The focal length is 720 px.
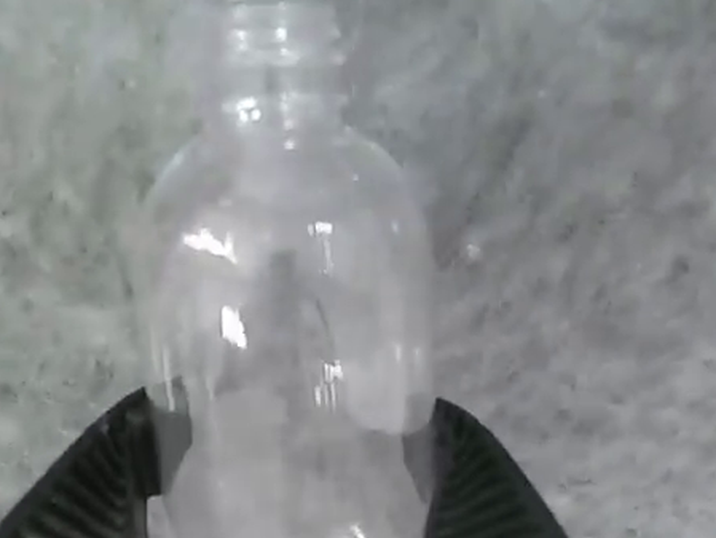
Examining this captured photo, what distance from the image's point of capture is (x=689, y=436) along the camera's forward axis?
6.23 inches

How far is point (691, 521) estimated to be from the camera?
16.7cm

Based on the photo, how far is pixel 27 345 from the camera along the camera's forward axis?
0.145m

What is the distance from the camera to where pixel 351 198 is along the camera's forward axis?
4.85 inches

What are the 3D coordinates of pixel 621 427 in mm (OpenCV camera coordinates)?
(56, 34, 157)

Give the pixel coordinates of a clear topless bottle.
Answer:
(287,264)

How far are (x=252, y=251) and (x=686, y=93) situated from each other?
0.262ft

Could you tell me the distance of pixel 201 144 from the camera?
12.3 centimetres

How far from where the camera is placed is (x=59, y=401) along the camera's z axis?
150 millimetres

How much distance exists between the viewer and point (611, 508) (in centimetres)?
16.5

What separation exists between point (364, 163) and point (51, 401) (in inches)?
3.36

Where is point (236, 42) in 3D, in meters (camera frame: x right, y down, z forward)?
(-0.020, -0.038, 0.121)

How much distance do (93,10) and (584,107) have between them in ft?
0.283

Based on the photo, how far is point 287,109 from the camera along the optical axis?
119mm
